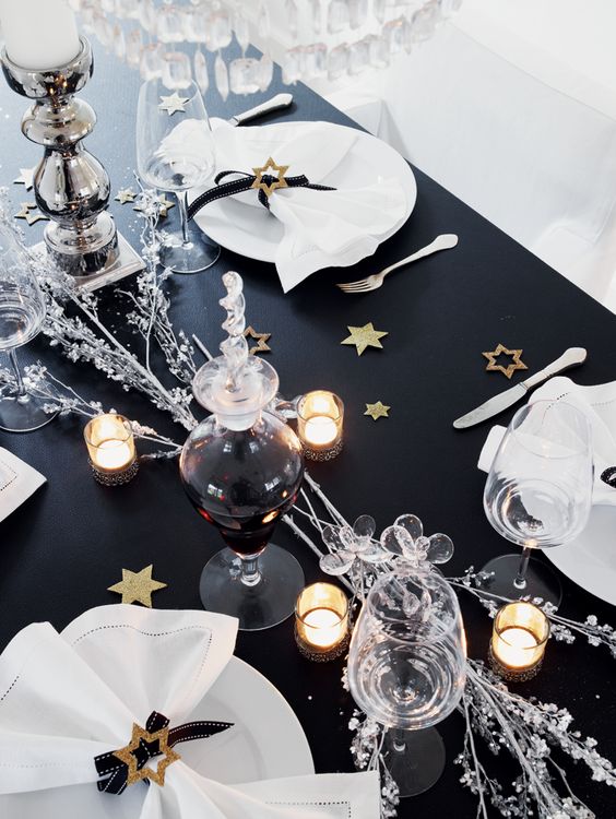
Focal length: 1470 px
The width across the white dinner plate near <268, 227> works out to 0.25 m.
A grasp on the wine glass near <410, 669> requires a jaw opening of about 0.10 m.
The real width of the white folded napkin near <307, 208> is roughly 0.19 m.
The physical length of the black ribbon napkin tie near <252, 182> comes to roughly 0.17 m.
The glass decanter is approximately 0.10 m in width.
The camera depth at the white folded napkin near <307, 208> is 1.70 m.
